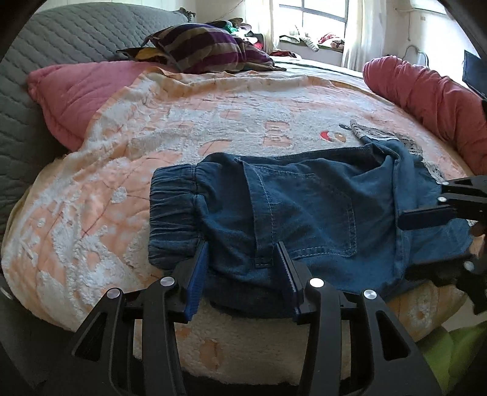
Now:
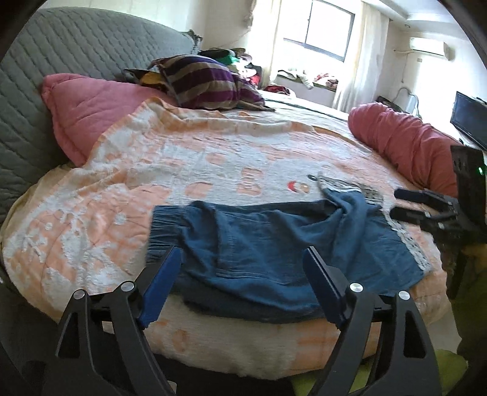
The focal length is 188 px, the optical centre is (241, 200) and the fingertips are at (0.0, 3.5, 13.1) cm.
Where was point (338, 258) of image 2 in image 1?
[404, 210]
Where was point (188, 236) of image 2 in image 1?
[207, 208]
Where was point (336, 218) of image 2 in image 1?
[389, 164]
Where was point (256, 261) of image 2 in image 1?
[308, 229]
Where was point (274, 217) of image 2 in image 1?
[319, 166]
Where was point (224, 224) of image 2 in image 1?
[256, 181]
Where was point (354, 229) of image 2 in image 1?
[408, 179]
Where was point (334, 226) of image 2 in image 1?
[390, 174]
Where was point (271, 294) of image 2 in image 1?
[337, 274]
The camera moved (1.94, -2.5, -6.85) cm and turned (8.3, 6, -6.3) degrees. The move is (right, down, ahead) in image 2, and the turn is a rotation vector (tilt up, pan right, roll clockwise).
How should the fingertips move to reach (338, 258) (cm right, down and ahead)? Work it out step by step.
In image 1: (404, 210)
Lens distortion: too large to triangulate
Estimated depth ≈ 23.6 cm
Right of the camera ≈ 14.0 cm
Down from the camera ≈ 8.3 cm
Offset = (right, down, depth) − fingertips = (14.0, 8.3, 23.6) − (0.0, 3.5, 13.1) = (14.0, 4.8, 10.5) cm
Is that point where the fingertips would close? no
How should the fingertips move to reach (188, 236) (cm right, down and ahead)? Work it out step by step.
In image 1: (207, 208)
Lens distortion: too large to triangulate
Estimated depth ≈ 19.2 cm
Right of the camera ≈ -5.6 cm
Down from the camera ≈ 3.8 cm
Offset = (right, down, depth) − fingertips = (-5.6, 3.8, 19.2) − (0.0, 3.5, 13.1) = (-5.6, 0.3, 6.1) cm
Is that point where the fingertips would close? no
